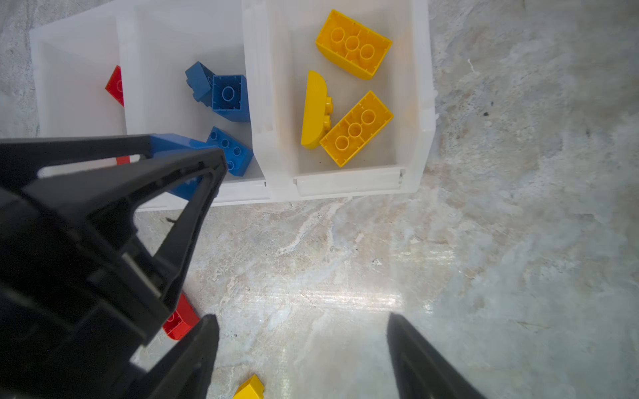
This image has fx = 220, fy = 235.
What does the yellow lego located at (369, 115) measure across? Answer: around 3.3 centimetres
Which one is less deep in the scene, the yellow lego located at (369, 115) or the red lego located at (183, 319)? Answer: the yellow lego
How far away from the viewer does the studded blue brick located at (238, 154) sit? Answer: around 24.2 centimetres
